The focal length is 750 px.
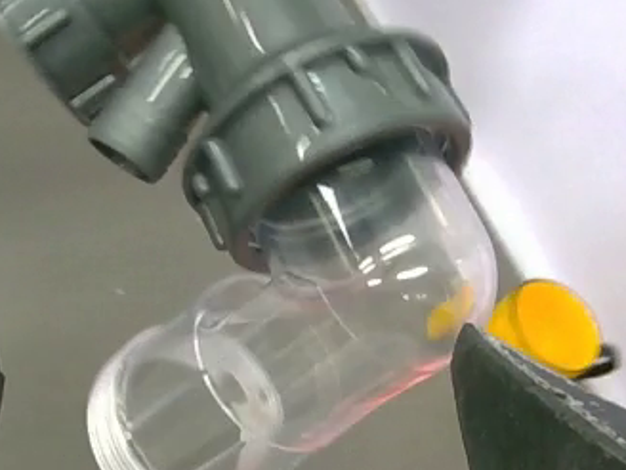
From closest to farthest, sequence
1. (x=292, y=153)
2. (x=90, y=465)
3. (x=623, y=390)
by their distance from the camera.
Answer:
(x=292, y=153), (x=90, y=465), (x=623, y=390)

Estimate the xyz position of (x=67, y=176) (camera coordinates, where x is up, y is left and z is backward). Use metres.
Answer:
(0.051, 0.216, -0.643)

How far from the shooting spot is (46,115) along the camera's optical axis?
67.0cm

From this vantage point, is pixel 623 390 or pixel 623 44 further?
pixel 623 390

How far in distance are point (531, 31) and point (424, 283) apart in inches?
27.27

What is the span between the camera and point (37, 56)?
0.615ft

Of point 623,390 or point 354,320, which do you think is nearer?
point 354,320

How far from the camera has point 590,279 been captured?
770mm

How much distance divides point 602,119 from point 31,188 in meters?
0.532

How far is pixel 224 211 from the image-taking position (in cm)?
16.7

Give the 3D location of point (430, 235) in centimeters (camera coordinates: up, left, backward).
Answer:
(0.0, -2.4, -16.0)

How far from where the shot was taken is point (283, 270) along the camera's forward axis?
171 millimetres

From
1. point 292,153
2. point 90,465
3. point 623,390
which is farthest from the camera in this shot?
point 623,390

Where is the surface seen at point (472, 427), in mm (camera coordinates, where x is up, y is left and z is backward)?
(-36, -29, -142)

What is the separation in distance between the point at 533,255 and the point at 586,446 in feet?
2.452

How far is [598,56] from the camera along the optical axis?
732mm

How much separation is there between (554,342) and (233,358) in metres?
0.525

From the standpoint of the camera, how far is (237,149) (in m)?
0.162

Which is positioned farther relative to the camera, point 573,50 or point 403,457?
point 573,50

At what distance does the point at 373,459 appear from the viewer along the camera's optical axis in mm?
614

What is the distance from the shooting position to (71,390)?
1.775ft

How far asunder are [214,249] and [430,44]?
0.505m

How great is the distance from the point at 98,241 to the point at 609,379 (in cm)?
51.7
